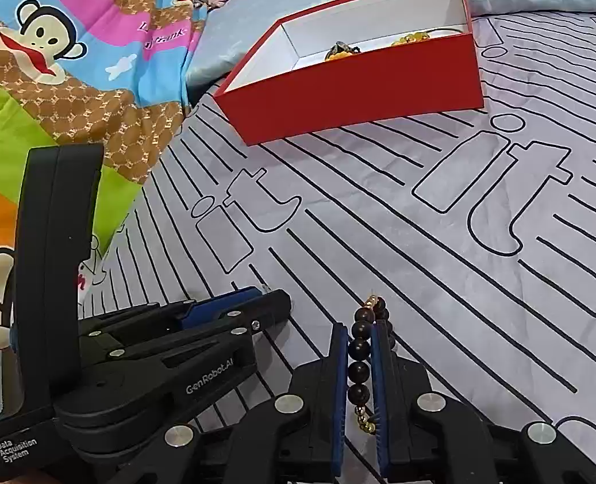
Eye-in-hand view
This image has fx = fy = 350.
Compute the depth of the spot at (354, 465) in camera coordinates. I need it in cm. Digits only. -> 14.8
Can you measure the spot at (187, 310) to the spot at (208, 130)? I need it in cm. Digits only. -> 28.8
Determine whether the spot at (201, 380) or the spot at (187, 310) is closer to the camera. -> spot at (201, 380)
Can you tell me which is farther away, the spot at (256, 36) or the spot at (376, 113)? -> spot at (256, 36)
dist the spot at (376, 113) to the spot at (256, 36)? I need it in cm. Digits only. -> 30.4
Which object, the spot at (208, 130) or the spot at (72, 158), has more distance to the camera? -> spot at (208, 130)
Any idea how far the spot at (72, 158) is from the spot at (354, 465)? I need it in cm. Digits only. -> 17.5
